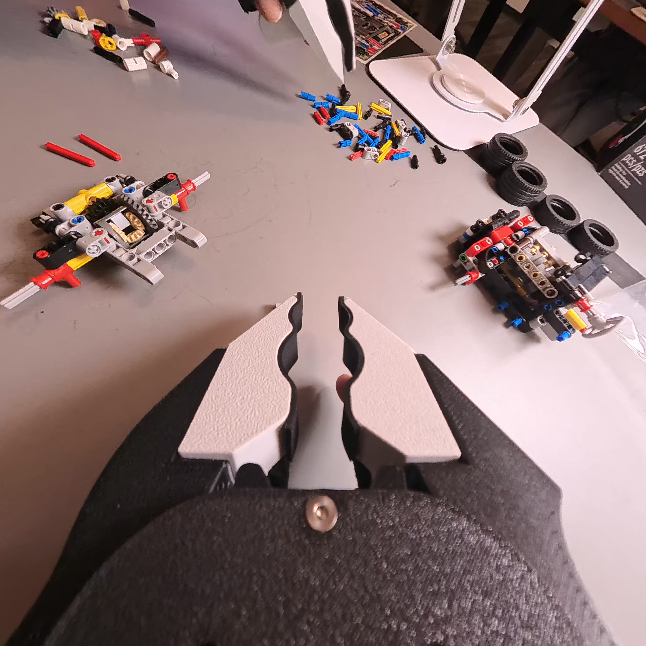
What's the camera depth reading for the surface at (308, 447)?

14.8 cm.

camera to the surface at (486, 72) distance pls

40.6 cm.

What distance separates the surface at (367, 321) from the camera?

11.1 cm.

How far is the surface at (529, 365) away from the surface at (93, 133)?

37.1 cm.

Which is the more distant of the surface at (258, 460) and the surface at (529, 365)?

The surface at (529, 365).

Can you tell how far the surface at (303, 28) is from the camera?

20.5 cm.

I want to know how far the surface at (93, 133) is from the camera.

20.1 cm.

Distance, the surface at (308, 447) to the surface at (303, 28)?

29.6 cm.

